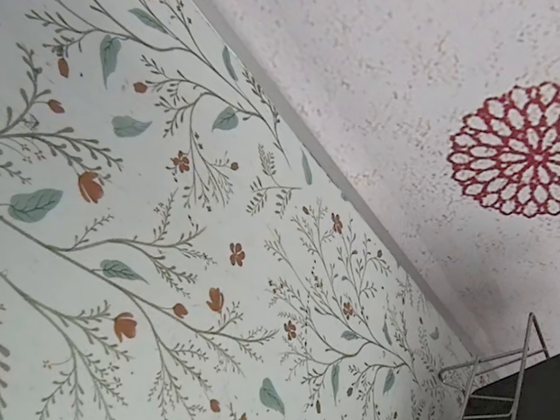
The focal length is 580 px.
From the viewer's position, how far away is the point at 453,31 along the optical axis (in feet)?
1.570

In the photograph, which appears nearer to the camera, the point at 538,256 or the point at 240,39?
the point at 240,39

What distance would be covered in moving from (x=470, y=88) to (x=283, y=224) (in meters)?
0.204

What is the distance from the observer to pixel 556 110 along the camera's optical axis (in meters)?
0.508

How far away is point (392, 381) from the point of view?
0.557 m

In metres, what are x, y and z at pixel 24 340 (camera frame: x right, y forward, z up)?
(-0.119, 0.291, -0.060)

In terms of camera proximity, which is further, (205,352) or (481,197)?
(481,197)

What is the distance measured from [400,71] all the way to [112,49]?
0.248 m

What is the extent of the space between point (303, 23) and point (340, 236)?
0.174 meters

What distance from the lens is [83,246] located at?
0.330 metres

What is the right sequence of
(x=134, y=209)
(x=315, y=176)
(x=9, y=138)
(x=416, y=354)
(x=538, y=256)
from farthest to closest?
(x=538, y=256) > (x=416, y=354) > (x=315, y=176) > (x=134, y=209) > (x=9, y=138)

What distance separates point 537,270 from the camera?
26.55 inches

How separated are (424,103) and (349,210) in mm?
116

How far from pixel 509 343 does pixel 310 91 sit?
487 mm

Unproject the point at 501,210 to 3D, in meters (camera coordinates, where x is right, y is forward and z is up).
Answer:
(0.241, 0.614, -0.001)

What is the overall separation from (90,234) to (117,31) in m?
0.126

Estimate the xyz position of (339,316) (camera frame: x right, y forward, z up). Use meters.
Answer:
(0.054, 0.507, -0.089)

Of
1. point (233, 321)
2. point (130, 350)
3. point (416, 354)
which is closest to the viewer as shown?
point (130, 350)

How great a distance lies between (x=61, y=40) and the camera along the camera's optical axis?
35.3cm

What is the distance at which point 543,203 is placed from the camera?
0.590 metres

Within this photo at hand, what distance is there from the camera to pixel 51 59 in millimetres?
345

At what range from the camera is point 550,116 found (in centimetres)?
51.4

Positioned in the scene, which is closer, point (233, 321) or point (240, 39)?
point (233, 321)
